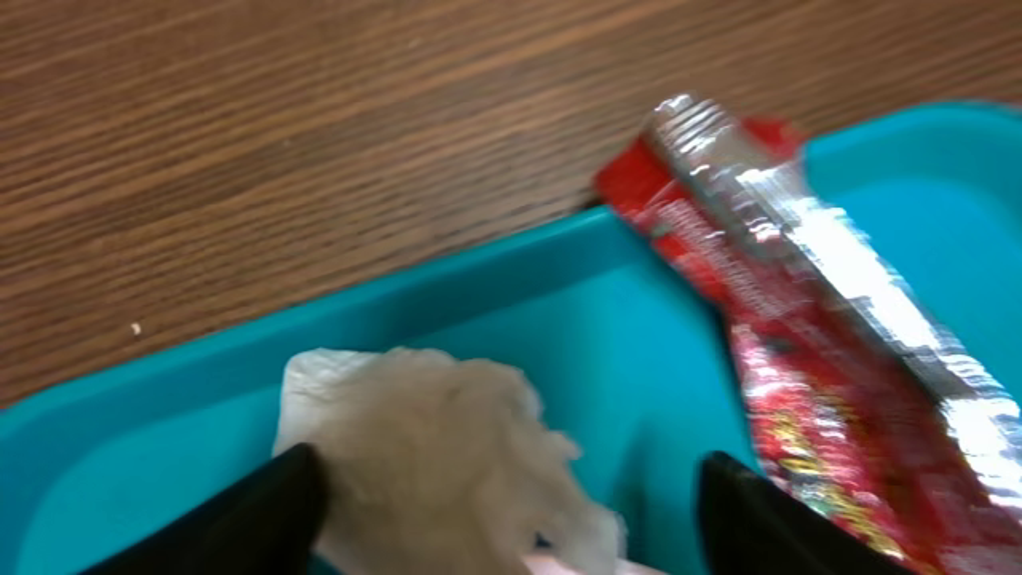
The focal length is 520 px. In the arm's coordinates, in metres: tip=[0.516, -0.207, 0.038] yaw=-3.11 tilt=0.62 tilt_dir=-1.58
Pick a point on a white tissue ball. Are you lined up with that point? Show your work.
White tissue ball: at (423, 456)
Where the gripper would land if it went straight down: (507, 473)
Gap right in the picture ≈ -0.014 m
Gap up in the picture ≈ 0.003 m
Picture right, in the arm's axes = (cos(yaw), sin(yaw)) = (cos(-3.11), sin(-3.11)) = (-1.000, -0.032)
Picture up, in the arm's axes = (-sin(yaw), cos(yaw)) = (0.032, -1.000)
Move = gap right · picture right + gap up · picture up = -0.014 · (-1.000, -0.032) + 0.003 · (0.032, -1.000) = (0.014, -0.003) m
Goal = tip + move = (0.516, -0.207) + (0.014, -0.003) = (0.530, -0.210) m
Distance to move = √(0.014² + (-0.003)²) = 0.014 m
Lined up (within 0.02 m)? 0.014 < 0.02, so yes
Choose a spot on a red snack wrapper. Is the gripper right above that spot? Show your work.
Red snack wrapper: at (815, 321)
Where the gripper would land if it went straight down: (507, 473)
Gap right in the picture ≈ 0.064 m
Gap up in the picture ≈ 0.029 m
Picture right, in the arm's axes = (cos(yaw), sin(yaw)) = (cos(-3.11), sin(-3.11)) = (-1.000, -0.032)
Picture up, in the arm's axes = (-sin(yaw), cos(yaw)) = (0.032, -1.000)
Move = gap right · picture right + gap up · picture up = 0.064 · (-1.000, -0.032) + 0.029 · (0.032, -1.000) = (-0.063, -0.031) m
Goal = tip + move = (0.516, -0.207) + (-0.063, -0.031) = (0.453, -0.238) m
Distance to move = √((-0.063)² + (-0.031)²) = 0.070 m
Lined up (within 0.02 m)? 0.070 ≥ 0.02, so no
